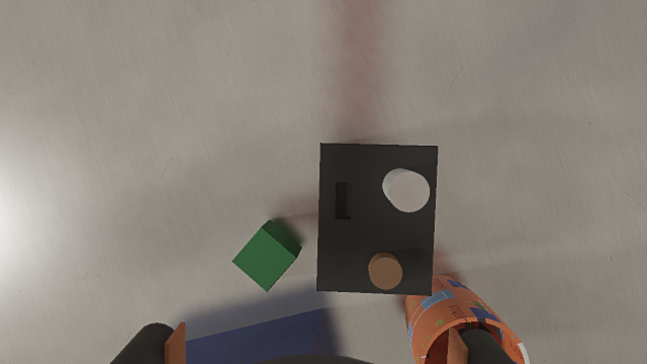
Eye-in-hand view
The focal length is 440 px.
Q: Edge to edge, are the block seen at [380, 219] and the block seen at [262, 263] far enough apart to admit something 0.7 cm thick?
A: Yep
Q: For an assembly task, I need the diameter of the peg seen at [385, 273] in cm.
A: 1.4
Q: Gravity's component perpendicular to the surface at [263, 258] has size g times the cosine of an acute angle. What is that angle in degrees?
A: 0
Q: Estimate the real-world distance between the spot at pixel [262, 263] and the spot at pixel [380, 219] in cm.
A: 8.0
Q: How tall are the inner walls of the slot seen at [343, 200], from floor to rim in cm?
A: 0.4
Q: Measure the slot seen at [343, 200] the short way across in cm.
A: 0.7
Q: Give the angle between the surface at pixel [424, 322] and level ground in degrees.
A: 89
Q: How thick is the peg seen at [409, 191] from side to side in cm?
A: 1.6
